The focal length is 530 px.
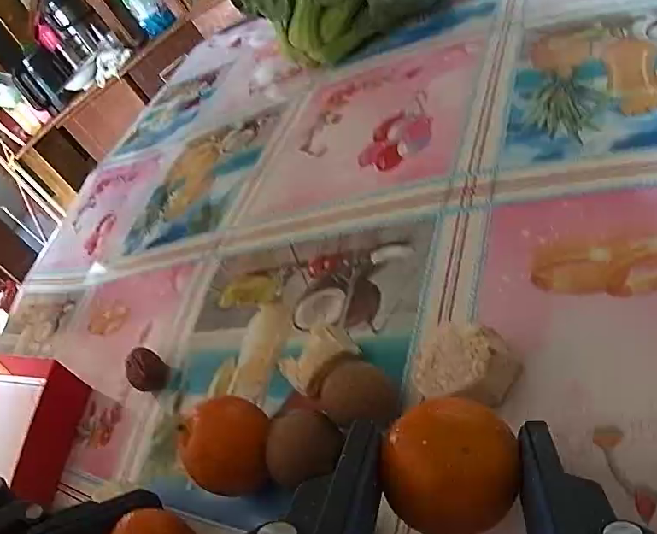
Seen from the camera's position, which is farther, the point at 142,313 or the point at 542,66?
the point at 142,313

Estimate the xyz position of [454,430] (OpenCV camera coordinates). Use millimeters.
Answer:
(26, 34, 104)

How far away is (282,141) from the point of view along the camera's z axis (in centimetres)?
32.5

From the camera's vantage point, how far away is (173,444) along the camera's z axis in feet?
0.680

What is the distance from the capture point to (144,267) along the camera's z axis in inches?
12.78

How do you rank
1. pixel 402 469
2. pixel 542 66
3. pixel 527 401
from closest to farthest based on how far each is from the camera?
pixel 402 469 < pixel 527 401 < pixel 542 66

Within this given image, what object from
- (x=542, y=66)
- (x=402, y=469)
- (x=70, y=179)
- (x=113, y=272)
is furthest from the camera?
(x=70, y=179)

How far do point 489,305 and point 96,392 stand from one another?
0.224 metres

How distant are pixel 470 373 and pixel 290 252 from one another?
126 mm

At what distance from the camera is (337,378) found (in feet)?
0.501

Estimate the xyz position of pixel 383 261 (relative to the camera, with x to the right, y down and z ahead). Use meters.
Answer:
(0.021, -0.002, 0.200)

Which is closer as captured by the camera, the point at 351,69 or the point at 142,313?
the point at 142,313

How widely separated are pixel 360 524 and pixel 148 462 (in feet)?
0.504

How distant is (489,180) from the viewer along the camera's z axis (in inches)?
7.73

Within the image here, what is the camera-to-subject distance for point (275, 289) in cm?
22.9

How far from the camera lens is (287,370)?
16.8 cm

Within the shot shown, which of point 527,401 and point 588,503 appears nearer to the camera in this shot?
point 588,503

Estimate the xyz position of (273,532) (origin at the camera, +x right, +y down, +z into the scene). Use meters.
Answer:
(-0.011, 0.043, 0.079)

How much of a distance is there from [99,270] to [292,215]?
0.198 meters

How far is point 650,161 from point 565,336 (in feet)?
0.250

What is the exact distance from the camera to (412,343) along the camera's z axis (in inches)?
6.66

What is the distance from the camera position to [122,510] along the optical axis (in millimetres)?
160

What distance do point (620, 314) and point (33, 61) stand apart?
6.088 feet
